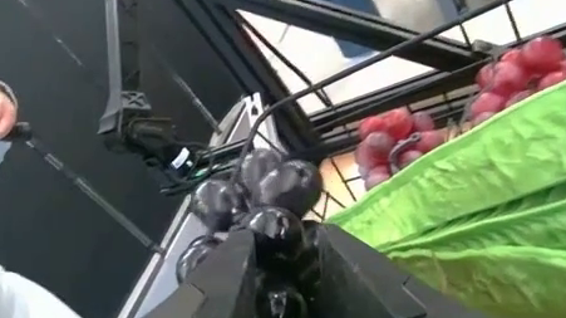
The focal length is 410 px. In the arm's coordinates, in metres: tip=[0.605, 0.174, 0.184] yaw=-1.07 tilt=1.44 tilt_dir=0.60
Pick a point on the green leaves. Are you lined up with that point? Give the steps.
Green leaves: pixel (527, 203)
Spot straight below the gripper: (289, 245)
Gap right in the image ≈ 0.062 m
Gap up in the image ≈ 0.019 m
Image right, in the arm's axes = (cos(yaw), sin(yaw)) = (cos(-1.07), sin(-1.07)) = (0.480, -0.877)
Image up, in the arm's axes = (-sin(yaw), cos(yaw)) = (0.877, 0.480)
Move = gap right × image right + gap up × image up = 0.062 × (0.480, -0.877) + 0.019 × (0.877, 0.480) = (0.046, -0.045) m
Target = tip + move = (0.605, 0.174) + (0.046, -0.045) = (0.651, 0.129) m
Distance to move = √(0.046² + (-0.045)²) = 0.064 m
Lined up (within 0.02 m)? 0.064 ≥ 0.02, so no
